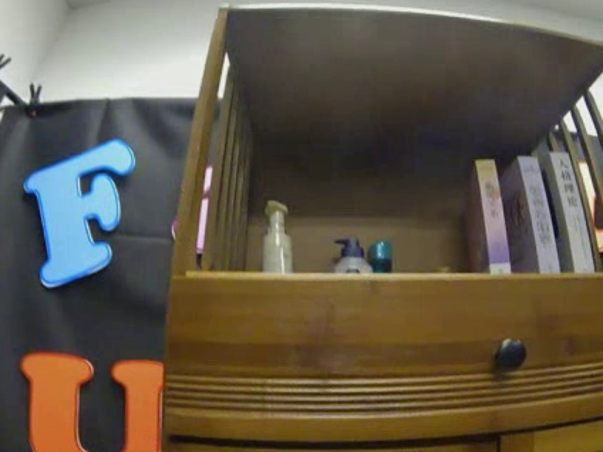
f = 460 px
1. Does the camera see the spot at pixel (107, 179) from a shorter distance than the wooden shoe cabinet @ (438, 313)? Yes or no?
No
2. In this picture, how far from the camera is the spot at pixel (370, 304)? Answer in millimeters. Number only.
340
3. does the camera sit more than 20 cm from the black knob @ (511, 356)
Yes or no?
Yes
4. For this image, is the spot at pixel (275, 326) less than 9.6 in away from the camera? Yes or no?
No
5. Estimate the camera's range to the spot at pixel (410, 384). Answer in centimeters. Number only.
31.3
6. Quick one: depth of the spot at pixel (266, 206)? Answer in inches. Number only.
30.1
